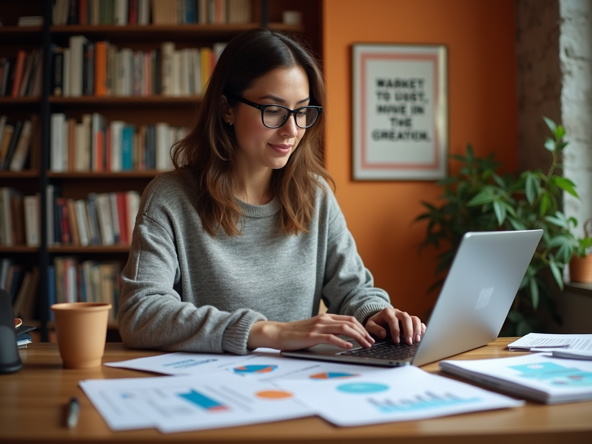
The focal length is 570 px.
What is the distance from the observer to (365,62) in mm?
2912

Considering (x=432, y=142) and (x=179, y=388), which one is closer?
(x=179, y=388)

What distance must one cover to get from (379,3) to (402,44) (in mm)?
243

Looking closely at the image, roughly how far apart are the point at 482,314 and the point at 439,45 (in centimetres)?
222

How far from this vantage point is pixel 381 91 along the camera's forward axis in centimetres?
293

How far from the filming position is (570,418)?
68 centimetres

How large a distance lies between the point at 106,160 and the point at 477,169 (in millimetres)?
1897

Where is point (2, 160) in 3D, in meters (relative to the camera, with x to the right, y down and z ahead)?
(-1.55, -0.32, 3.01)

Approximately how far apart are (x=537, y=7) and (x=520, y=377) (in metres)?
2.46

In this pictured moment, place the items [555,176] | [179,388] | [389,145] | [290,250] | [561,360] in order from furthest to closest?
[389,145] > [555,176] > [290,250] > [561,360] > [179,388]

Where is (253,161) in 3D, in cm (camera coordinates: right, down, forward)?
(-11, -16, 155)

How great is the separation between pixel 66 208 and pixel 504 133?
232 cm

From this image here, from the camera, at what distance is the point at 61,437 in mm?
611

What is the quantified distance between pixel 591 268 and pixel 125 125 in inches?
92.0

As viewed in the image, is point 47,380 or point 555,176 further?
point 555,176

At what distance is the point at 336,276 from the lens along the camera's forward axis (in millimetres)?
1547

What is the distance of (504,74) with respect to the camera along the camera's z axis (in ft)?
9.77

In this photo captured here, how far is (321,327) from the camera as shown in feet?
3.30

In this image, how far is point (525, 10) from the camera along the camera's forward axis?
9.43ft

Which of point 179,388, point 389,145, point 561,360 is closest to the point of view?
point 179,388

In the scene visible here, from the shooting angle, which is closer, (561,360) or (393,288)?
(561,360)

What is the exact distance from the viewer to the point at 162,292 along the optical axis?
1184 mm

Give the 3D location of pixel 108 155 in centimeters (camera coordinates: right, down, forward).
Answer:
(-98, -35, 299)
